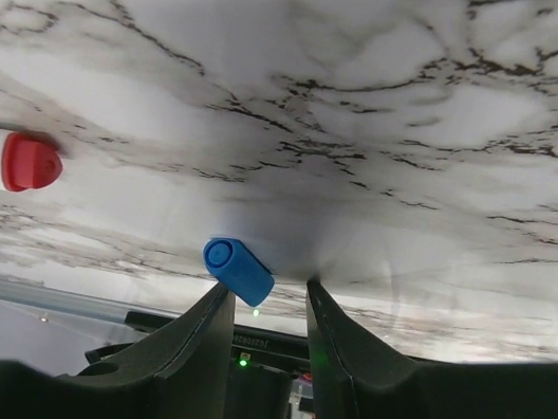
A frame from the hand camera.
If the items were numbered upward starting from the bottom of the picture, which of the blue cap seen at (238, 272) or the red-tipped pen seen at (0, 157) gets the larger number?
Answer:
The red-tipped pen
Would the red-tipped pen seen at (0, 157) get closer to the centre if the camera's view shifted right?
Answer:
No
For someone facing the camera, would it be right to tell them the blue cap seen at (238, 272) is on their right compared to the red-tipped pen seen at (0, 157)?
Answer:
No
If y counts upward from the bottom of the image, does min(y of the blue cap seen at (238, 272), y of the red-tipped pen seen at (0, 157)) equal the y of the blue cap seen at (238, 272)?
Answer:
Yes
